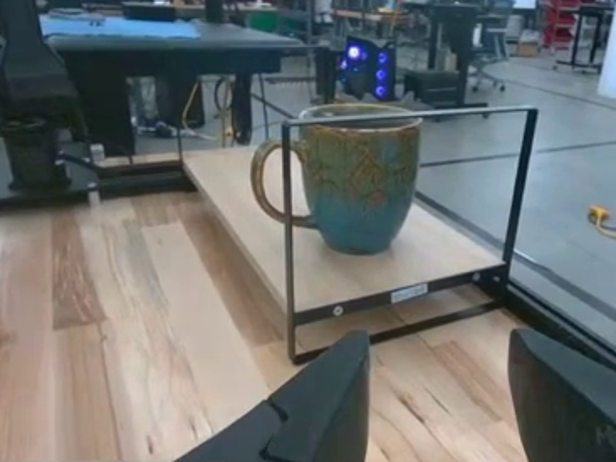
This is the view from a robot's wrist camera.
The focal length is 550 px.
Suppose a caption reads 'the speckled olive-and-teal glazed mug near (358, 157) appears on the right side of the black frame bar near (489, 278)'. Is the caption in error?

Yes.

If a level laser beam moves downward across the image from its top, which of the black frame bar near (489, 278) or the speckled olive-and-teal glazed mug near (358, 157) does it cross first?

The speckled olive-and-teal glazed mug.

If this shot were displayed mirrored, like a selfie preview, is the speckled olive-and-teal glazed mug near (358, 157) on the right or left of the black frame bar near (489, 278)?

Right.

If a grasp were aimed at the exact centre of this view, on which side of the gripper would the shelf board near (432, 252) be, right or left?

Right.

